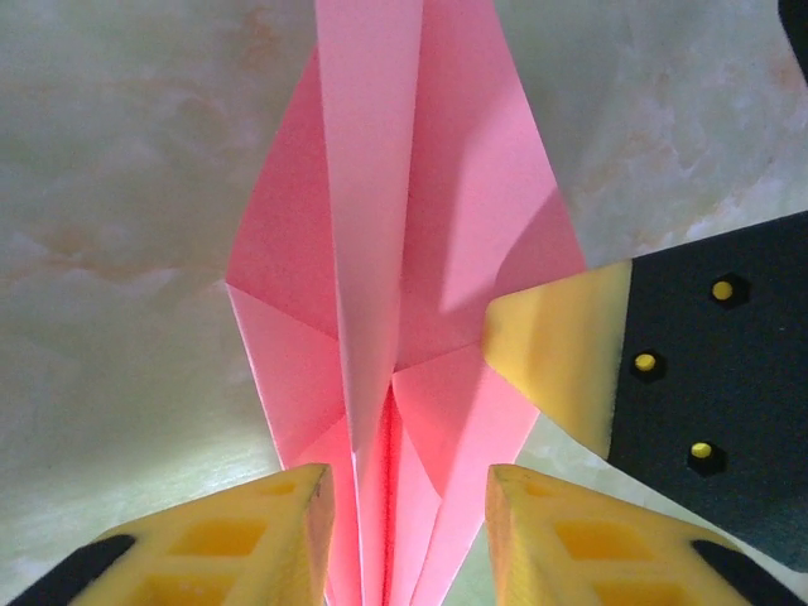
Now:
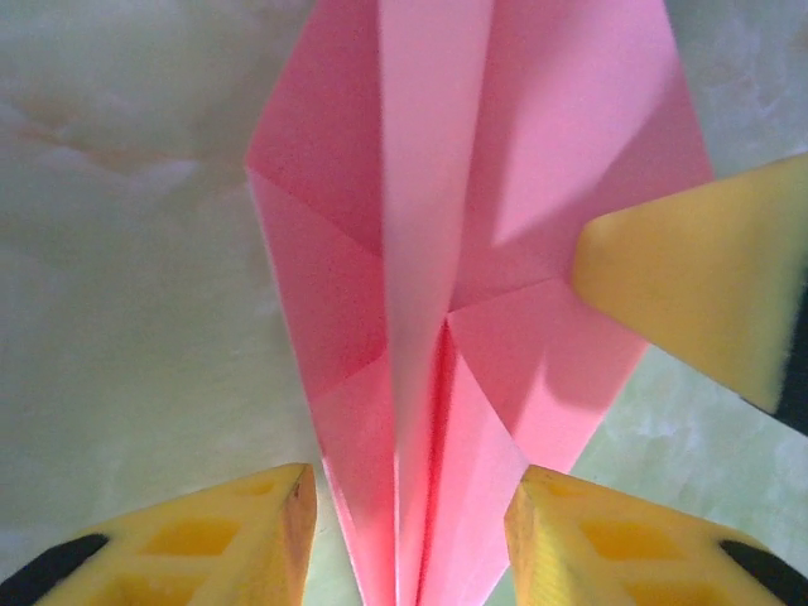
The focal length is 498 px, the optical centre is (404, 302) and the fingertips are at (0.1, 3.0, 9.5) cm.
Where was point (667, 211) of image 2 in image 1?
[536, 299]
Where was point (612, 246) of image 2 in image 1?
[504, 324]
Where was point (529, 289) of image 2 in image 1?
[453, 354]
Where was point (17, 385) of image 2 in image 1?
[42, 448]
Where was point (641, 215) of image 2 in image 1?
[521, 301]
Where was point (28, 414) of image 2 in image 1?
[50, 469]
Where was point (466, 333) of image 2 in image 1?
[408, 389]
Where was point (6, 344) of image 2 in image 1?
[34, 416]
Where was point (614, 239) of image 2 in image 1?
[504, 319]
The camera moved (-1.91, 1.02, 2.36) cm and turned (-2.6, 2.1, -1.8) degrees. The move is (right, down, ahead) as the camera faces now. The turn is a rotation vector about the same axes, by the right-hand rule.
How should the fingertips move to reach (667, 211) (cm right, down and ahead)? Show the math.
Same point in image 1: (536, 299)
Lens distortion: small
Corrected for the turn = (536, 299) rotated by (2.6, -2.1, 1.8) degrees = (517, 280)
Parallax in x = 517 - 667 = -150 px
Pixels from centre = 517 - 404 = 113 px
Depth = (focal length · move right - pixels from centre · move ahead) / parallax = (498 · (-1.91) - 113 · 2.36) / (-150) = (-951.18 - 266.68) / (-150) = -1217.86 / (-150) = 8.1 cm
Right of the camera = (x - centre x) · depth / focal length = (667 - 404) · 8.1 / 498 = 4.3 cm
Down from the camera = (y - centre y) · depth / focal length = (211 - 302) · 8.1 / 498 = -1.5 cm
From the fingertips = (right, down, depth) - fingertips = (4.3, -1.5, 8.1) - (0.1, 3.0, 9.5) = (4.2, -4.5, -1.4) cm
Between the fingers? no
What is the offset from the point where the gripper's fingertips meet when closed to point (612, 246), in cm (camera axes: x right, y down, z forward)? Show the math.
Same point in image 1: (504, 324)
Lens distortion: small
Corrected for the turn = (504, 324) rotated by (2.6, -2.1, 1.8) degrees = (485, 304)
Parallax in x = 485 - 612 = -127 px
Pixels from centre = 485 - 404 = 81 px
Depth = (focal length · move right - pixels from centre · move ahead) / parallax = (498 · (-1.91) - 81 · 2.36) / (-127) = (-951.18 - 191.16) / (-127) = -1142.34 / (-127) = 9.0 cm
Right of the camera = (x - centre x) · depth / focal length = (612 - 404) · 9.0 / 498 = 3.8 cm
Down from the camera = (y - centre y) · depth / focal length = (246 - 302) · 9.0 / 498 = -1.0 cm
From the fingertips = (right, down, depth) - fingertips = (3.8, -1.0, 9.0) - (0.1, 3.0, 9.5) = (3.7, -4.0, -0.5) cm
Between the fingers? no
